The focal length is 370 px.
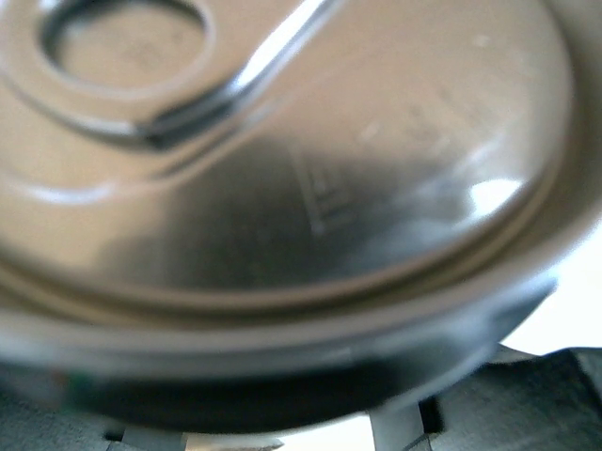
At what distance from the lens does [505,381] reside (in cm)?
3.1

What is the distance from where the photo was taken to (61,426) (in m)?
0.04

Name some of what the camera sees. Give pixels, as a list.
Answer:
- dark can (283, 188)

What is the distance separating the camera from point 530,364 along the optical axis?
32 millimetres

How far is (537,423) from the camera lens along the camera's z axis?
2.9 cm

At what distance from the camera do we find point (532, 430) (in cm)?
2.8
